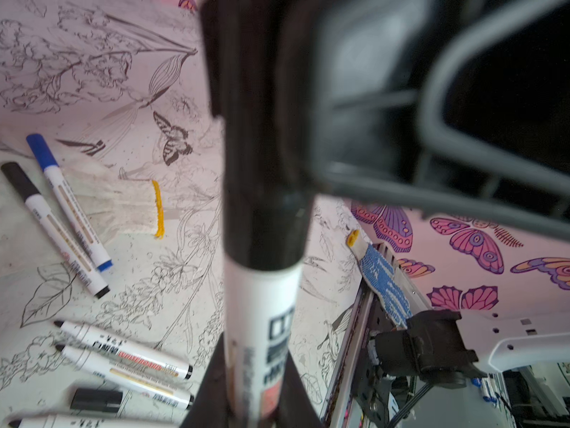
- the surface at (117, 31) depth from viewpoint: 0.35 m.
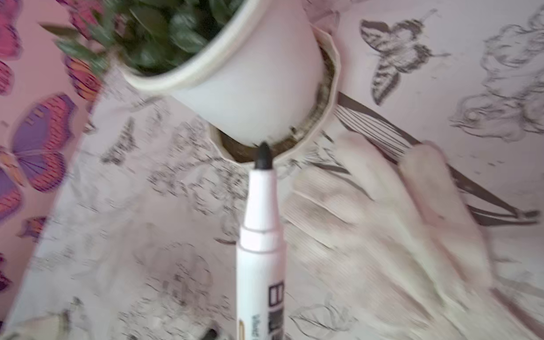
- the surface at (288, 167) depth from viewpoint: 0.31 m.
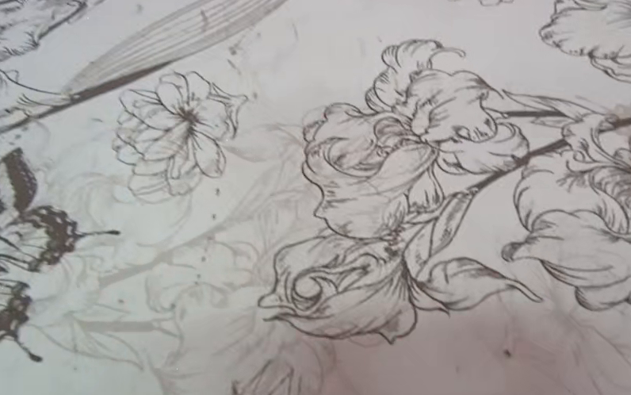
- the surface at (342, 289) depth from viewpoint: 0.18 m.
